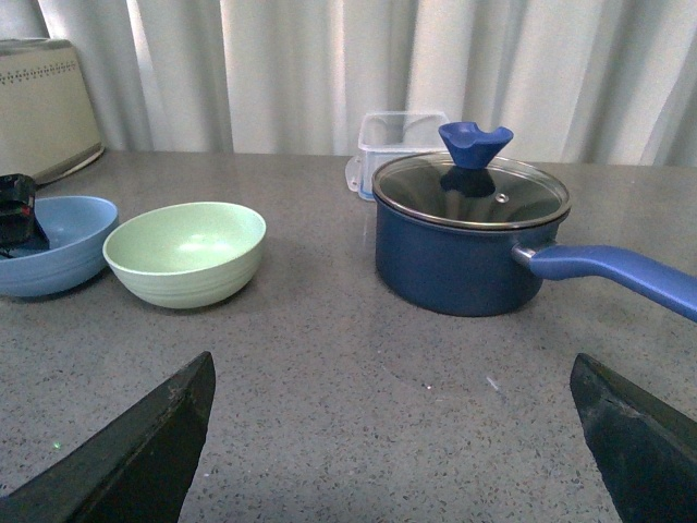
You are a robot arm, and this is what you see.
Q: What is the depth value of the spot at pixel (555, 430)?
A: 27.0 centimeters.
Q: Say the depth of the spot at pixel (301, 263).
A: 44.4 centimeters.
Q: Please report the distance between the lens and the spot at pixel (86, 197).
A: 44.7 centimeters.
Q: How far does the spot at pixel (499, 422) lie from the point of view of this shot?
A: 27.5 centimeters.
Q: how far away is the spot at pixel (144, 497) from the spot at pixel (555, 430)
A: 26.5 centimeters.
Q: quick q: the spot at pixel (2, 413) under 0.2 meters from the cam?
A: No.
